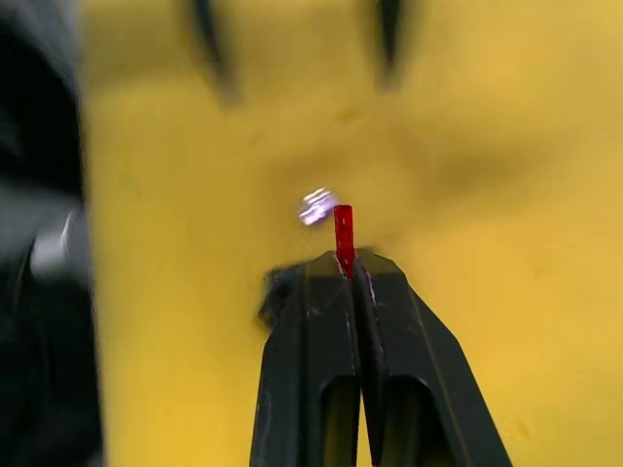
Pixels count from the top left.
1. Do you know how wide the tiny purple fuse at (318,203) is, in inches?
0.7
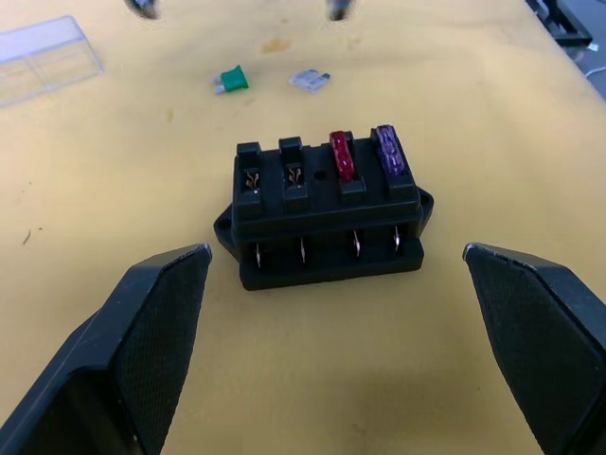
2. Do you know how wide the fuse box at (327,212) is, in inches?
1.9
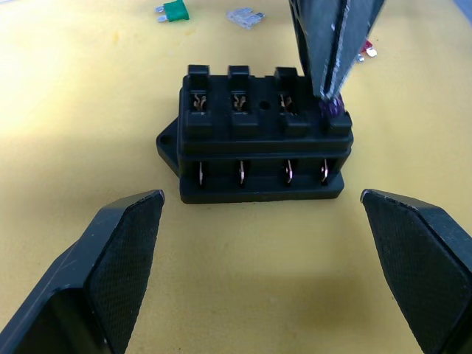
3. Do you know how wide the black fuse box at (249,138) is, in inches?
1.9
